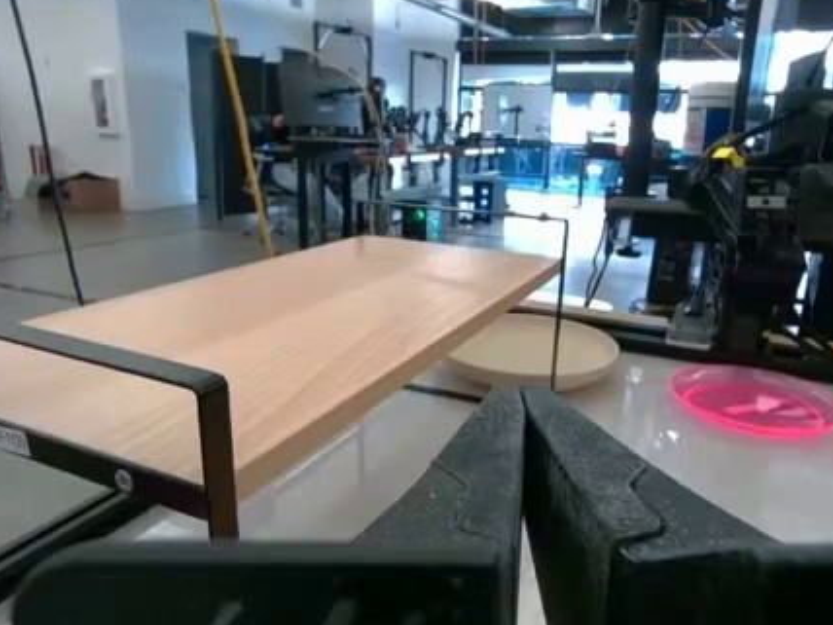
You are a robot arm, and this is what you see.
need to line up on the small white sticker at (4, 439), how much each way 16.9 cm to the left and 6.0 cm down to line up with the small white sticker at (4, 439).
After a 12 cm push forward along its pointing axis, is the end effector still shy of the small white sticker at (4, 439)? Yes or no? No
